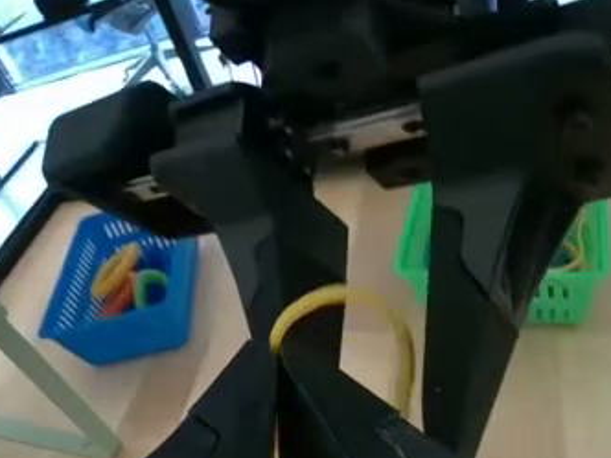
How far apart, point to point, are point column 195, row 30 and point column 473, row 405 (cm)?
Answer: 232.5 cm
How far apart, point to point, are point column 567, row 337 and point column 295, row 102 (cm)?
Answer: 28.6 cm
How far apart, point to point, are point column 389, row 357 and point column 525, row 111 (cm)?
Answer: 29.9 cm
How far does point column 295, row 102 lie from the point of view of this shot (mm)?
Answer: 154 mm
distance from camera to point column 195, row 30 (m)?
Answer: 2.259 m
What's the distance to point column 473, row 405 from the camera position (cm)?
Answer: 11.8 cm
